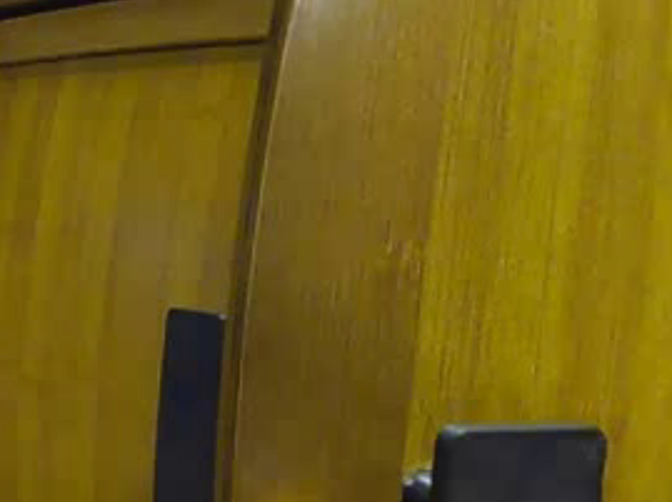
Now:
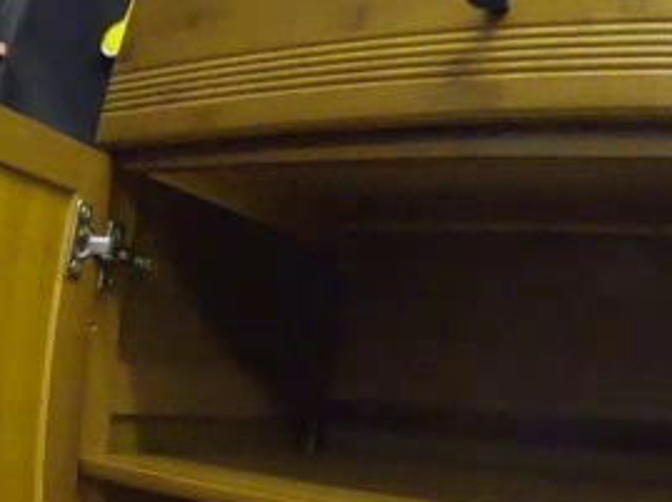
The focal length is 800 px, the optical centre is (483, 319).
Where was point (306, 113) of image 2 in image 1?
out of view
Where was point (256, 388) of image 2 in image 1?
hidden
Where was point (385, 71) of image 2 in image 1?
out of view
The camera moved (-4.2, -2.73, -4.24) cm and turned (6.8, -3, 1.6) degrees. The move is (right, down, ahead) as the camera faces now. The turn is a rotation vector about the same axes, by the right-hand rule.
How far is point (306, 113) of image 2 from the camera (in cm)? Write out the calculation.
In image 1: out of view, so can't triangulate
Estimated depth ≈ 44.2 cm
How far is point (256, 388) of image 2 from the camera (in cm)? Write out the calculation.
In image 1: hidden, so can't triangulate
Estimated depth ≈ 66.7 cm
